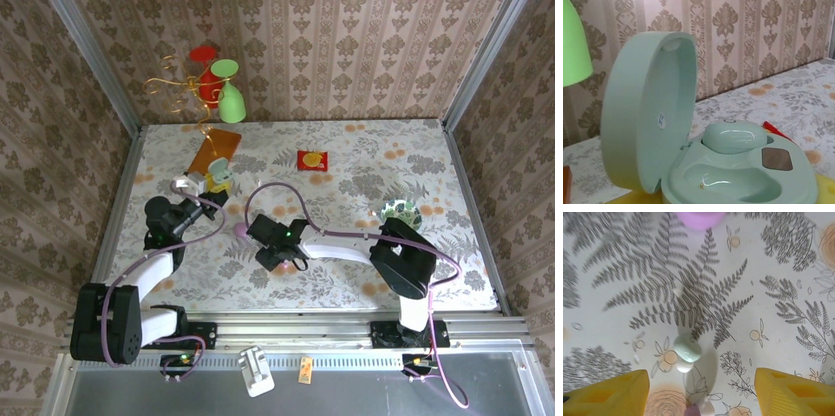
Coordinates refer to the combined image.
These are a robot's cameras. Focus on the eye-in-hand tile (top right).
Taking pixel (827, 148) as the closer one, how much farther is pixel (699, 16) (centimetres)?
=> about 10.9 centimetres
Compare pixel (663, 192) with pixel (704, 143): which one is closer to the camera?
=> pixel (663, 192)
Let me know the depth of pixel (800, 132). Report lengths in centimetres.
=> about 52.5 centimetres
Along the viewing direction, how far away is pixel (786, 13) (centimetres)?
=> about 72.4 centimetres
please estimate depth for pixel (800, 132)
Report lengths in centimetres.
=> about 52.3 centimetres
